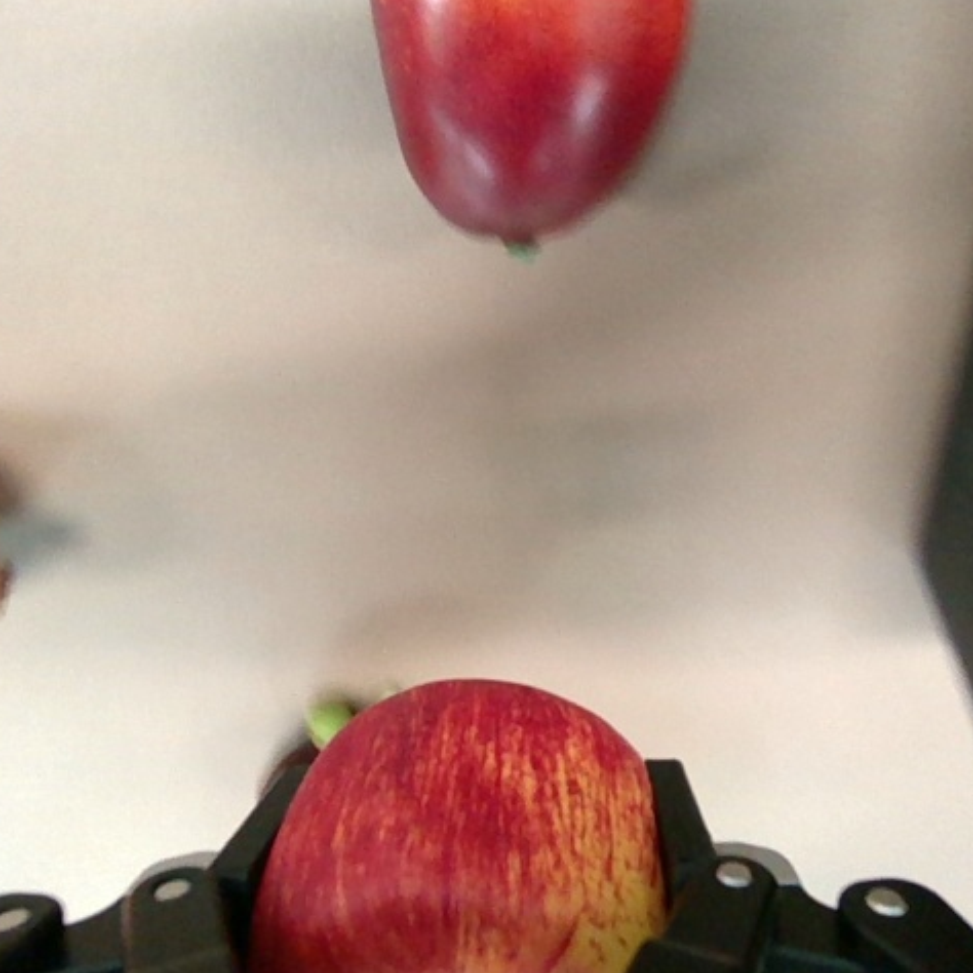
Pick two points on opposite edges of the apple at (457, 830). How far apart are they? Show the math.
Physical span ≈ 6.0 cm
Edges: (280, 830), (655, 830)
Span in pixels = 655 - 280 = 375 px
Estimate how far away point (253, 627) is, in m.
0.317
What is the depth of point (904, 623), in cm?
31.3
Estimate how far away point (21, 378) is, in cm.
25.0
